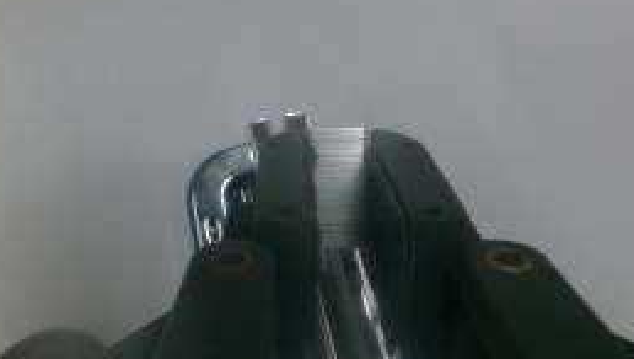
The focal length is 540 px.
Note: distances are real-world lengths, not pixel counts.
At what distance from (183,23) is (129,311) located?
9.7cm

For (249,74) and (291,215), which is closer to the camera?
(291,215)

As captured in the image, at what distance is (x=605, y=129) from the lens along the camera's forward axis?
0.583 ft

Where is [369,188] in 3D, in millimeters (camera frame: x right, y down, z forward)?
(9, 1, 96)

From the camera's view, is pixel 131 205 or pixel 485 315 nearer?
pixel 485 315

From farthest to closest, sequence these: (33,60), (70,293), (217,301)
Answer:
(33,60) → (70,293) → (217,301)

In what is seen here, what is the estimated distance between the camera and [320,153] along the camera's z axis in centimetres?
10.5

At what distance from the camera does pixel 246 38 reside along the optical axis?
18.2 centimetres

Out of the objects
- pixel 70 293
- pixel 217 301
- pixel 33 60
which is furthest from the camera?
pixel 33 60

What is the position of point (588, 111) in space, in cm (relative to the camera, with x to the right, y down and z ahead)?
(8.9, -2.3, 18.0)

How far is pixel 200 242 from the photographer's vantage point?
0.143m

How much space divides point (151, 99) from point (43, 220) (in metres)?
0.050

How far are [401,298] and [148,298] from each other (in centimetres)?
10.0

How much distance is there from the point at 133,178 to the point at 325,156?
8.5 centimetres

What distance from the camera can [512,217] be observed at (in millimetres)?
168

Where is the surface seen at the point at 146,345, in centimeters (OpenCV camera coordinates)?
(-2.0, 1.9, 6.3)

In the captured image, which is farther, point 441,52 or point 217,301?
point 441,52

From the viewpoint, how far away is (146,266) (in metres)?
0.158

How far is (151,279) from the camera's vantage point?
0.157m

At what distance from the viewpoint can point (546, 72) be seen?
0.183 meters

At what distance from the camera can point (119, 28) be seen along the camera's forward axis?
0.181m

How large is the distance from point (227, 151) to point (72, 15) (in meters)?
0.084

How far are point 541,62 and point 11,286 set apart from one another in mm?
184
